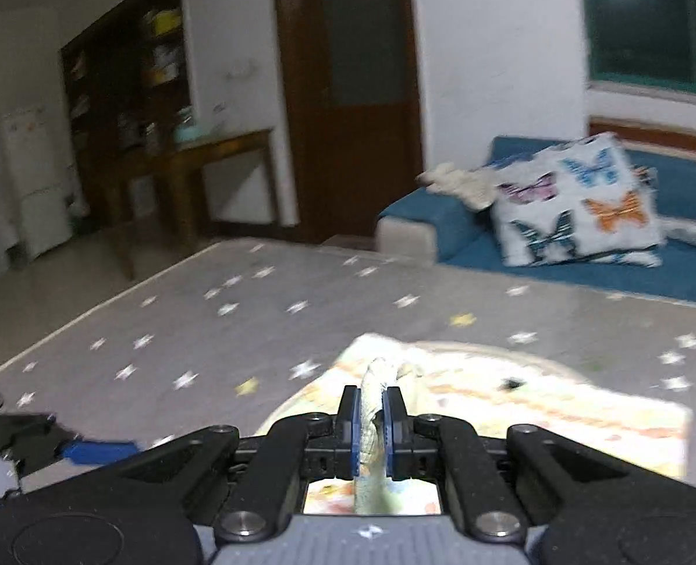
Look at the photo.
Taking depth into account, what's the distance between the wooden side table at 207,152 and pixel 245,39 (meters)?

About 0.821 meters, straight-line.

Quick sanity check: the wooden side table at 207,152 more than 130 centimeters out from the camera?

Yes

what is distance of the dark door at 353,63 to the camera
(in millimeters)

That's 2274 millimeters.

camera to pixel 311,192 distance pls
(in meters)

Close to 2.596 meters.

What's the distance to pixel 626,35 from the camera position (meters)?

I'd estimate 1.766 meters.

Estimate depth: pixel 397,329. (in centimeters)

48.5 centimeters.

